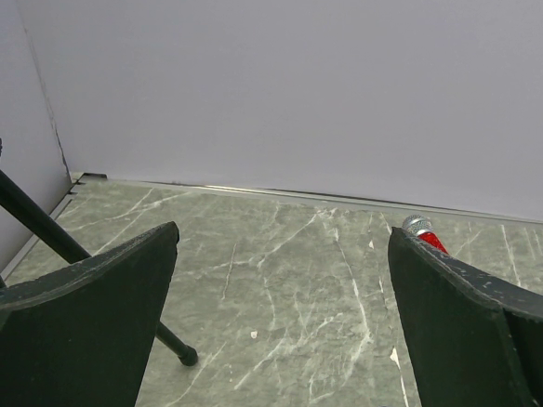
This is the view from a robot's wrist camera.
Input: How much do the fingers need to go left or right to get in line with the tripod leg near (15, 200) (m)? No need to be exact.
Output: Left 0.15 m
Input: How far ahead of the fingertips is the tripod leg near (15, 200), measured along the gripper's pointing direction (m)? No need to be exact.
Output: 0.04 m
